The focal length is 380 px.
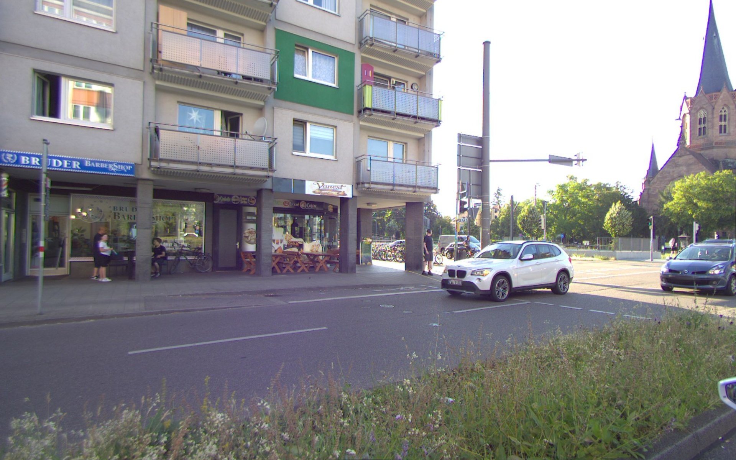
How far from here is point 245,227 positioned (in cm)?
1616

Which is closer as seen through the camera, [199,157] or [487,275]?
[487,275]

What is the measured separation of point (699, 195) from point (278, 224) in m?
81.9

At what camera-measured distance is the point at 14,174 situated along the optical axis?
38.9ft

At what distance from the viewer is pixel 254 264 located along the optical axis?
45.8 feet

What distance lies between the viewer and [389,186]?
1565 centimetres

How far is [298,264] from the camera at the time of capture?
1582 cm

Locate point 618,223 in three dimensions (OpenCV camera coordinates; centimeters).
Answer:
(3482, -131, 5309)

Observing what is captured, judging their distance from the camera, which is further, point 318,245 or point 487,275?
point 318,245

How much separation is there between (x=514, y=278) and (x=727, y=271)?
21.4 ft

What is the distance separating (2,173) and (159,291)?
17.9 ft

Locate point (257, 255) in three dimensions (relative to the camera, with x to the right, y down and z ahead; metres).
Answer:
(-4.11, 0.80, 13.70)

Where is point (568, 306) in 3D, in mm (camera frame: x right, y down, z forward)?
(4421, 1590, 8441)

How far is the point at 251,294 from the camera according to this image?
33.2 feet

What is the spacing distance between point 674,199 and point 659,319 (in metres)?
84.1

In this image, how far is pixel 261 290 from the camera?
10808 mm

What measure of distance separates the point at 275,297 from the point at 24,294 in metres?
5.67

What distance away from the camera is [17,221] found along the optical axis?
39.7 feet

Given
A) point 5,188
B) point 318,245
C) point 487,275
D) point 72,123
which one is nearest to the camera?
point 487,275

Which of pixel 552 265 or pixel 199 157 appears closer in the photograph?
pixel 552 265

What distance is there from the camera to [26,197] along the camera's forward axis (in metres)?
12.8

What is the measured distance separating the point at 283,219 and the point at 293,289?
7.01 meters

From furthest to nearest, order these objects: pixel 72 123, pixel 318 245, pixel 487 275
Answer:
pixel 318 245 → pixel 72 123 → pixel 487 275
